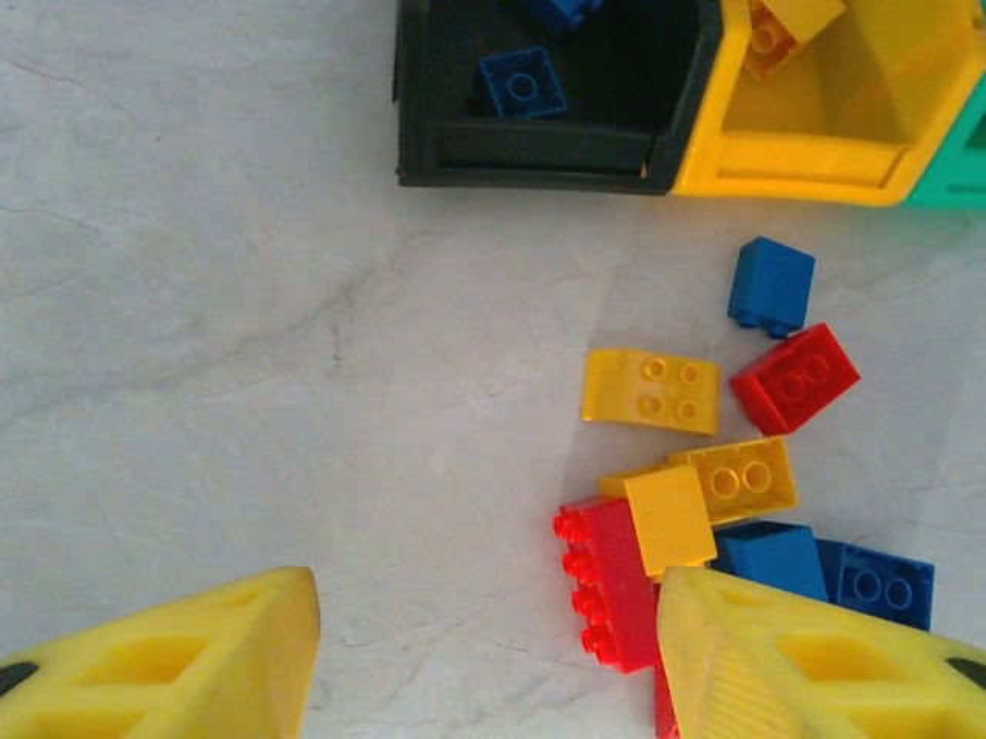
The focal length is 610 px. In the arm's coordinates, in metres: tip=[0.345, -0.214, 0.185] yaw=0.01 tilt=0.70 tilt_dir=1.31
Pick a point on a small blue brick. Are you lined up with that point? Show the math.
Small blue brick: at (518, 85)
Going straight down, the gripper lands at: (400, 539)
Error right in the picture ~ 0.046 m
Error up in the picture ~ 0.199 m
Picture right, in the arm's axes = (cos(yaw), sin(yaw)) = (cos(0.01), sin(0.01)) = (1.000, 0.010)
Picture up, in the arm's axes = (-sin(yaw), cos(yaw)) = (-0.010, 1.000)
Move = error right * picture right + error up * picture up = 0.046 * (1.000, 0.010) + 0.199 * (-0.010, 1.000) = (0.044, 0.199) m
Goal = tip + move = (0.345, -0.214) + (0.044, 0.199) = (0.389, -0.015) m
Distance to move = sqrt(0.044**2 + 0.199**2) = 0.204 m
Lined up (within 0.02 m)? 0.204 >= 0.02, so no
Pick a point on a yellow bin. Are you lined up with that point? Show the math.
Yellow bin: at (878, 107)
Going straight down, the gripper lands at: (400, 539)
Error right in the picture ~ 0.222 m
Error up in the picture ~ 0.201 m
Picture right, in the arm's axes = (cos(yaw), sin(yaw)) = (cos(0.01), sin(0.01)) = (1.000, 0.010)
Picture up, in the arm's axes = (-sin(yaw), cos(yaw)) = (-0.010, 1.000)
Move = error right * picture right + error up * picture up = 0.222 * (1.000, 0.010) + 0.201 * (-0.010, 1.000) = (0.220, 0.203) m
Goal = tip + move = (0.345, -0.214) + (0.220, 0.203) = (0.565, -0.011) m
Distance to move = sqrt(0.220**2 + 0.203**2) = 0.299 m
Lined up (within 0.02 m)? 0.299 >= 0.02, so no
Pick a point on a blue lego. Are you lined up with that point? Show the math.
Blue lego: at (772, 284)
Going straight down, the gripper lands at: (400, 539)
Error right in the picture ~ 0.170 m
Error up in the picture ~ 0.114 m
Picture right, in the arm's axes = (cos(yaw), sin(yaw)) = (cos(0.01), sin(0.01)) = (1.000, 0.010)
Picture up, in the arm's axes = (-sin(yaw), cos(yaw)) = (-0.010, 1.000)
Move = error right * picture right + error up * picture up = 0.170 * (1.000, 0.010) + 0.114 * (-0.010, 1.000) = (0.169, 0.116) m
Goal = tip + move = (0.345, -0.214) + (0.169, 0.116) = (0.514, -0.098) m
Distance to move = sqrt(0.169**2 + 0.116**2) = 0.205 m
Lined up (within 0.02 m)? 0.205 >= 0.02, so no
